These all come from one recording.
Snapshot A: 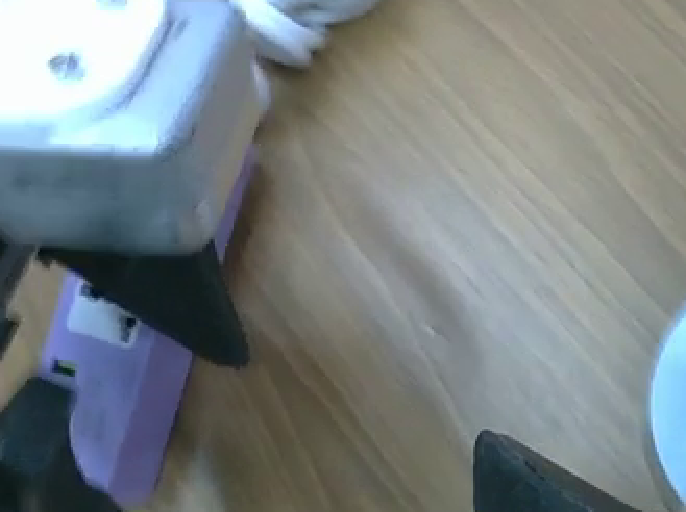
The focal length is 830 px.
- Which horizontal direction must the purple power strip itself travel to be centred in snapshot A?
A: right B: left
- A
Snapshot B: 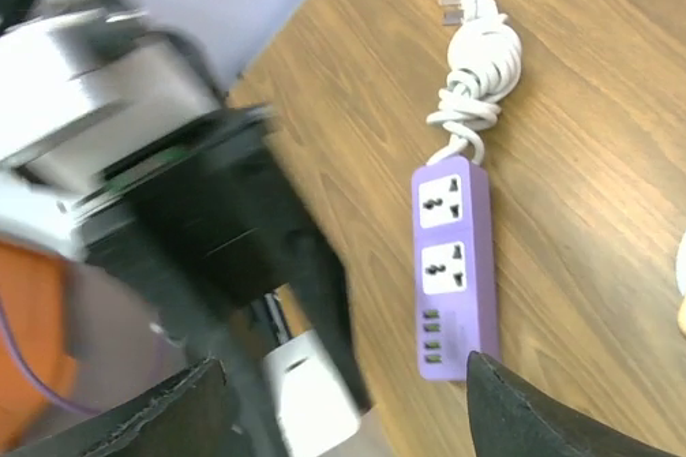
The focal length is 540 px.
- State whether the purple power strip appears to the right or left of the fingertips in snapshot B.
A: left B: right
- B
